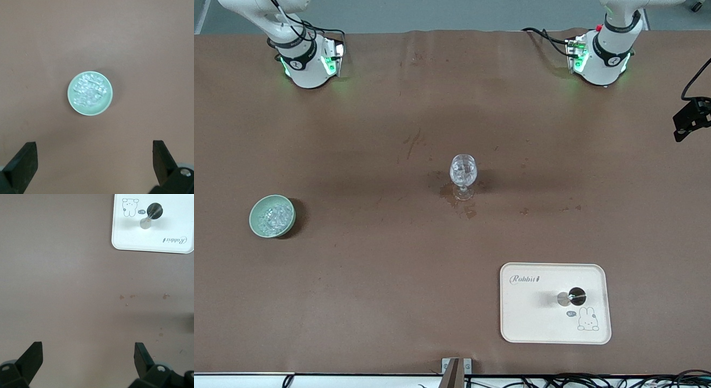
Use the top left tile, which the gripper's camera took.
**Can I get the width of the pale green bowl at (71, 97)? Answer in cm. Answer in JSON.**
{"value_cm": 13.6}

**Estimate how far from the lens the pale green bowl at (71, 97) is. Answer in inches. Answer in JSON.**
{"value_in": 23.5}

